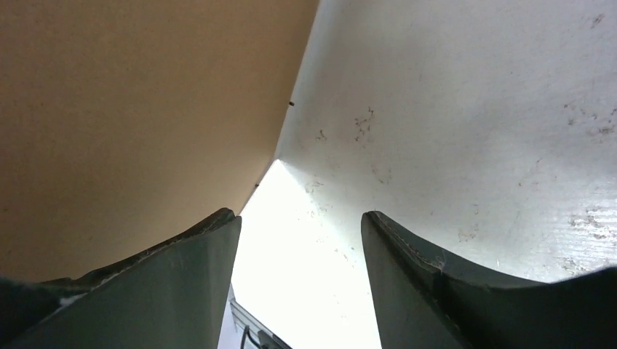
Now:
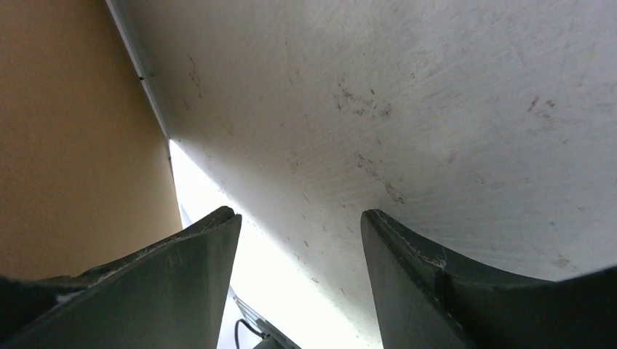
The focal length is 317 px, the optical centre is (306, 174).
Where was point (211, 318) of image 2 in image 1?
on the gripper
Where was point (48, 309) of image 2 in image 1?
on the gripper
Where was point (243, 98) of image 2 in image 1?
[433, 168]
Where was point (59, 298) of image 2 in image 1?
on the gripper
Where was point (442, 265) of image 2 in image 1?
on the gripper
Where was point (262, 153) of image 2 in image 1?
[423, 212]
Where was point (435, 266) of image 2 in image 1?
on the gripper
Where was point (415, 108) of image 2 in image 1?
out of view
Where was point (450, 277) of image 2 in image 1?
on the gripper
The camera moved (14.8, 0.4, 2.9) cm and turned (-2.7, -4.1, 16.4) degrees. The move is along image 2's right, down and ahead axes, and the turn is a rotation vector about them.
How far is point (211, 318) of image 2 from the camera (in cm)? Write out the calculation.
In image 1: it moves with the camera, so can't triangulate
Estimated depth: about 10.7 cm
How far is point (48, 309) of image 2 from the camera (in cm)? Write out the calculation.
In image 1: it moves with the camera, so can't triangulate
Estimated depth: about 4.4 cm
